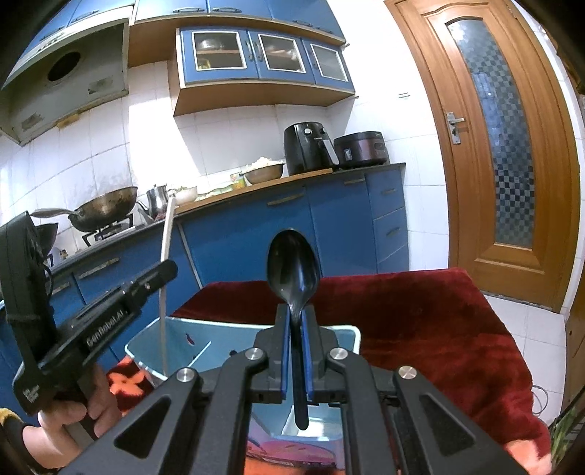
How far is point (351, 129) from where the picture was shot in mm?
1349

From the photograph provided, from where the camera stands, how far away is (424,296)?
0.939ft

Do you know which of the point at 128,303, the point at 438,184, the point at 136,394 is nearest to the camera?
the point at 128,303

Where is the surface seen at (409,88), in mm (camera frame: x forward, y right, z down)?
(892, 665, -949)

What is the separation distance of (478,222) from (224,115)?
1526 millimetres

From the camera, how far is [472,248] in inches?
38.60

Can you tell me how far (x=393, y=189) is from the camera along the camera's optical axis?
45.56 inches

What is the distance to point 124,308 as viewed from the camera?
0.100 m

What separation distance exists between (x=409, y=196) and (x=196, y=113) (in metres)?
1.327

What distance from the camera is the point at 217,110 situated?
3.320 ft

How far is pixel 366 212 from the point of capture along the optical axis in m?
1.039

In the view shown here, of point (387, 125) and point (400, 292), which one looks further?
point (387, 125)

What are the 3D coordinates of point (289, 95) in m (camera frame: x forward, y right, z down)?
(1.083, -0.022, -0.929)

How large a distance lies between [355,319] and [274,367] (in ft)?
0.810

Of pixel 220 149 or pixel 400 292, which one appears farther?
pixel 220 149

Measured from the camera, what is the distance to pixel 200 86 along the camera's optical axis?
27.18 inches

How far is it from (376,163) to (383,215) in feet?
1.019
